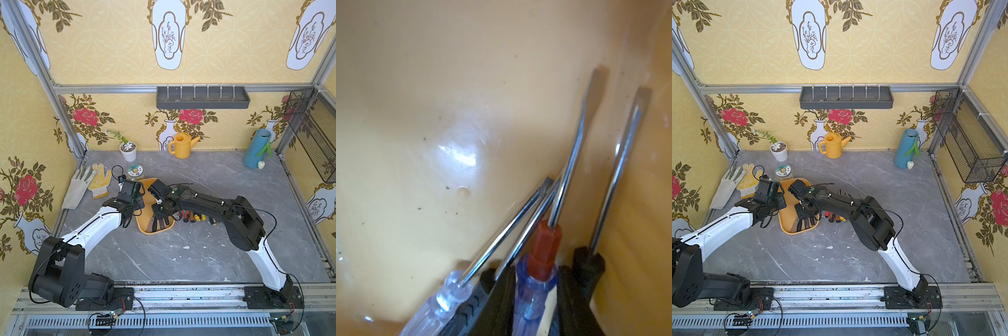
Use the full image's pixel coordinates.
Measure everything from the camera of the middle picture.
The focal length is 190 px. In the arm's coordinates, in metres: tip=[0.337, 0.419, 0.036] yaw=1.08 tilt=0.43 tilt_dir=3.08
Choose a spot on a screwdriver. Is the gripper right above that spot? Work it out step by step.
Screwdriver: at (544, 247)
Spot straight below the gripper: (530, 276)
Error right in the image ≈ 0.008 m
Error up in the image ≈ 0.015 m
Image right, in the arm's axes = (cos(yaw), sin(yaw)) = (cos(1.08), sin(1.08)) = (0.471, 0.882)
Image up, in the arm's axes = (-sin(yaw), cos(yaw)) = (-0.882, 0.471)
Move = error right · image right + error up · image up = 0.008 · (0.471, 0.882) + 0.015 · (-0.882, 0.471) = (-0.009, 0.014) m
Target = tip + move = (0.337, 0.419) + (-0.009, 0.014) = (0.328, 0.433) m
Length of the move = √((-0.009)² + 0.014²) = 0.017 m
Lined up (within 0.02 m)? 0.017 < 0.02, so yes
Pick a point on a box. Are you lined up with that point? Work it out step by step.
Box: at (389, 130)
Spot straight below the gripper: (530, 276)
Error right in the image ≈ -0.061 m
Error up in the image ≈ 0.066 m
Image right, in the arm's axes = (cos(yaw), sin(yaw)) = (cos(1.08), sin(1.08)) = (0.471, 0.882)
Image up, in the arm's axes = (-sin(yaw), cos(yaw)) = (-0.882, 0.471)
Move = error right · image right + error up · image up = -0.061 · (0.471, 0.882) + 0.066 · (-0.882, 0.471) = (-0.087, -0.023) m
Target = tip + move = (0.337, 0.419) + (-0.087, -0.023) = (0.250, 0.396) m
Length of the move = √((-0.087)² + (-0.023)²) = 0.090 m
Lined up (within 0.02 m)? 0.090 ≥ 0.02, so no
